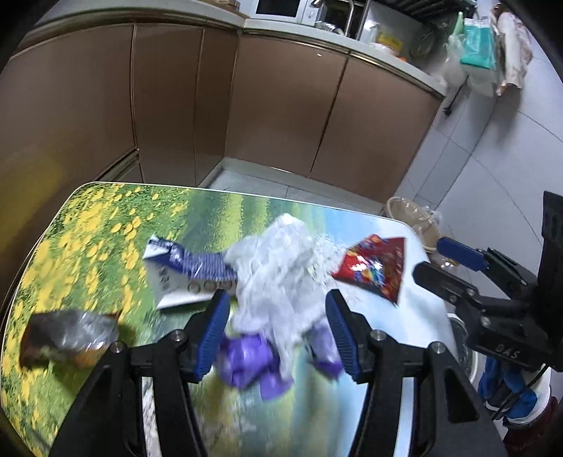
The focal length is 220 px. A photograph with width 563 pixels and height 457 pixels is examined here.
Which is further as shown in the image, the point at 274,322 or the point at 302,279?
the point at 302,279

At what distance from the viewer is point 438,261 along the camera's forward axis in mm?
600

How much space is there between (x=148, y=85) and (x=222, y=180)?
2.370ft

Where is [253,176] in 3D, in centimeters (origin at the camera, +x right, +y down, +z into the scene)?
(-13.3, -31.9, 110.7)

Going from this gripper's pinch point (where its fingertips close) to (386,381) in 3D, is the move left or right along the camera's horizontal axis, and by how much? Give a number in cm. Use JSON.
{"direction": "right", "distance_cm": 3.4}

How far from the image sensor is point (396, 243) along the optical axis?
0.631ft

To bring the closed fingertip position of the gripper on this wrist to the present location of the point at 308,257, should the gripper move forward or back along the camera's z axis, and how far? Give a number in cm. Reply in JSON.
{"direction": "forward", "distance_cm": 4.7}

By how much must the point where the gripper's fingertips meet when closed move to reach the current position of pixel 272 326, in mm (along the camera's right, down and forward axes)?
(-4, 24, 2)

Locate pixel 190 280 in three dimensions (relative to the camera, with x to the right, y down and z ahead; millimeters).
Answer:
(-71, 34, 161)

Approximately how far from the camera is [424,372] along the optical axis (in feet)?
0.185

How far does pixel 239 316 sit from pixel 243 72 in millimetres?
955

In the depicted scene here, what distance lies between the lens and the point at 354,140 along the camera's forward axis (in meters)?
0.853

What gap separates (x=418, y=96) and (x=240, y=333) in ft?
3.346

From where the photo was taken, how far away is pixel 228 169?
1093mm

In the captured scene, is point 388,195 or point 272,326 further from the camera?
point 388,195

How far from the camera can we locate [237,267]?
15.4cm

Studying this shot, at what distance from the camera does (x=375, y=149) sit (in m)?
0.860

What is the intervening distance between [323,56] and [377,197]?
74.0cm

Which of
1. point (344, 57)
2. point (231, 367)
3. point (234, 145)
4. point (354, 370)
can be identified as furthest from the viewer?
point (234, 145)

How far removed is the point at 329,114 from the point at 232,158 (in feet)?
1.734

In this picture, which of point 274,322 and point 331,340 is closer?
point 274,322

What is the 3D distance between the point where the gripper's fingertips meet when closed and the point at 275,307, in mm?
13

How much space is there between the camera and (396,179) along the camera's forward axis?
93.6 centimetres

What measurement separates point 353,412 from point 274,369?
3.40 inches

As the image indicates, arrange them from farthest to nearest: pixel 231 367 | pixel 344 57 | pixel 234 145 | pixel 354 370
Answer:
pixel 234 145 → pixel 344 57 → pixel 231 367 → pixel 354 370

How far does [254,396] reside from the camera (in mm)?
136

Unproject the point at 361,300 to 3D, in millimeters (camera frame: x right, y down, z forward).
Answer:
(89, 68, 214)
